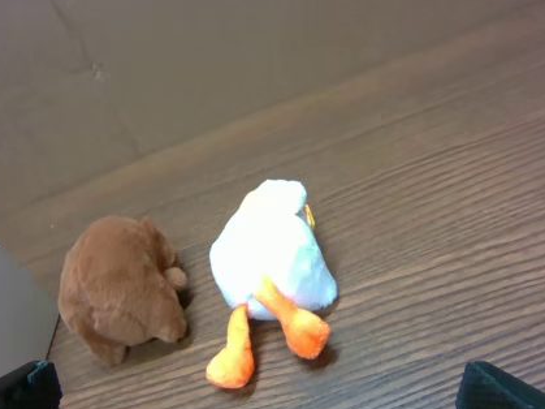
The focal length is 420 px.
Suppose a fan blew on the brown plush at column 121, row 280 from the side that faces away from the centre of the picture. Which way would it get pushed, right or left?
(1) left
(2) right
(2)
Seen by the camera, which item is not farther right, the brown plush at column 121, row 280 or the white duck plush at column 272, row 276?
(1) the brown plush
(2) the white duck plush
(1)
